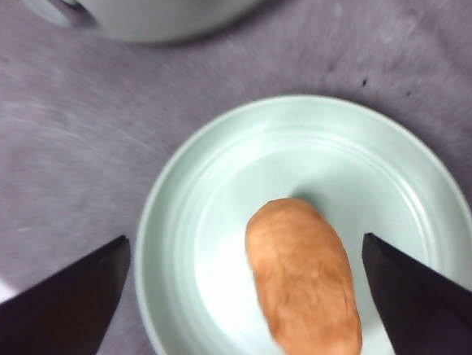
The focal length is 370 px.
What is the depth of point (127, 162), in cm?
27.7
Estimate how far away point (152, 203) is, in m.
0.238
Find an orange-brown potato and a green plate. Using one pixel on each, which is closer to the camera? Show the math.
Orange-brown potato: pixel (298, 260), depth ~ 18.5 cm
Green plate: pixel (329, 151), depth ~ 23.5 cm
Comparison: 18.5 < 23.5
Closer: orange-brown potato
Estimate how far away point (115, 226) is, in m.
0.272
